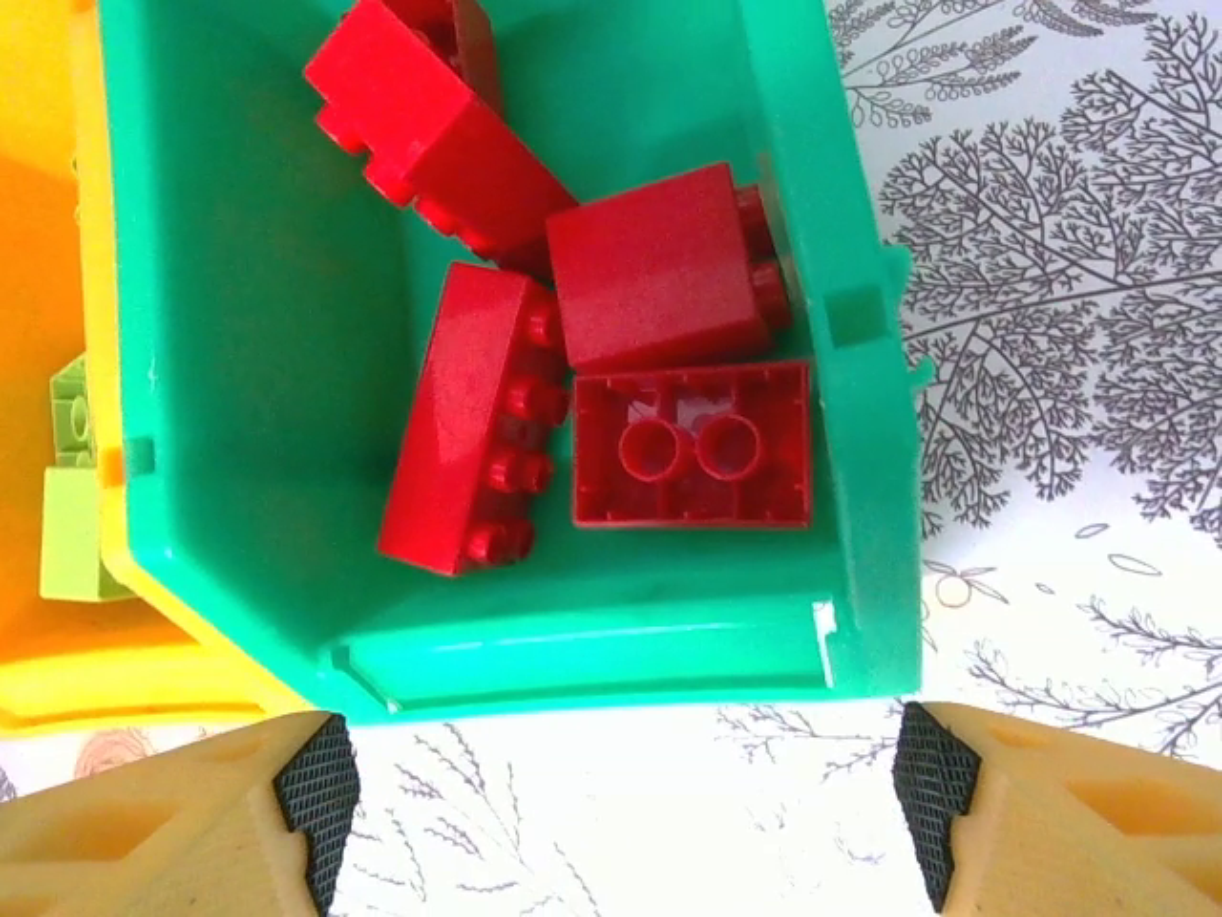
Prompt: the red lego @ column 676, row 447 how wide
Tell me briefly.
Response: The width of the red lego @ column 676, row 447 is 3.1 centimeters.

Prompt: What is the real-world size of the red lego @ column 676, row 447 at its longest? Tell me briefly.
Response: Along its longest axis, the red lego @ column 676, row 447 measures 4.8 centimeters.

Prompt: Depth reading at the bin @ column 277, row 287? Tell me briefly.
Response: From where the picture was taken, the bin @ column 277, row 287 is about 15.2 centimeters away.

